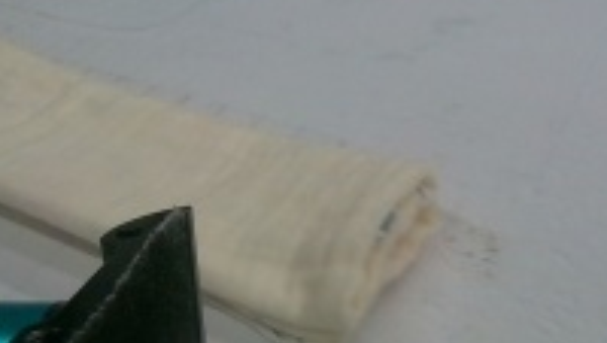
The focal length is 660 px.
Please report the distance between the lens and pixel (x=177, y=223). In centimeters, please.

10.4cm

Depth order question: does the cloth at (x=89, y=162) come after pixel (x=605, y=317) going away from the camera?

Yes

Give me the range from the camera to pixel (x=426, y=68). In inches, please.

11.7in

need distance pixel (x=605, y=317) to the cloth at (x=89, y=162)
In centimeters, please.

18.1cm

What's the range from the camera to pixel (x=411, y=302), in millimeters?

196mm

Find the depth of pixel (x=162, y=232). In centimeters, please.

9.6cm

